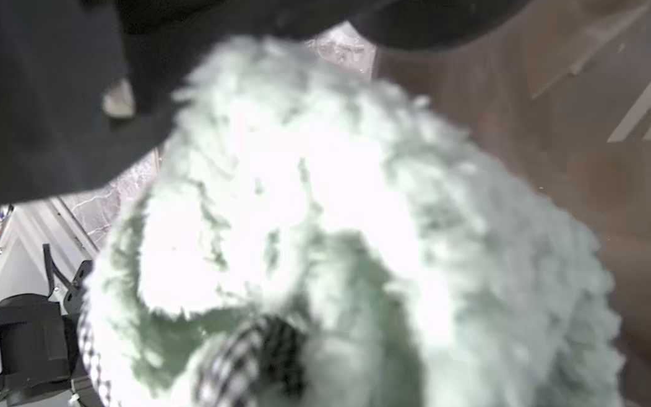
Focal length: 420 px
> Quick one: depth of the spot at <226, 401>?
0.062 meters.
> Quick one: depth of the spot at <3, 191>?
0.065 meters.
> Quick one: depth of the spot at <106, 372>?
0.081 meters.
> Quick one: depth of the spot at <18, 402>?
0.356 meters.
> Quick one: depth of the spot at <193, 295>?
0.081 meters.
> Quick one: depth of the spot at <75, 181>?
0.069 meters.
